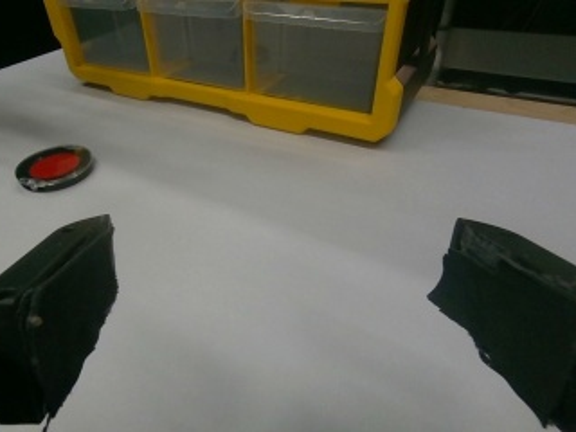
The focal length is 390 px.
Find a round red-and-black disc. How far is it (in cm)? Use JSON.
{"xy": [60, 166], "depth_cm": 31.9}
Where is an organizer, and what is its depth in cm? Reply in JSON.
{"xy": [306, 65], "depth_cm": 32.6}
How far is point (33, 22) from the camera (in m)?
0.714
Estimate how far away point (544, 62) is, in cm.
122.6
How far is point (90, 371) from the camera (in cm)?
18.3
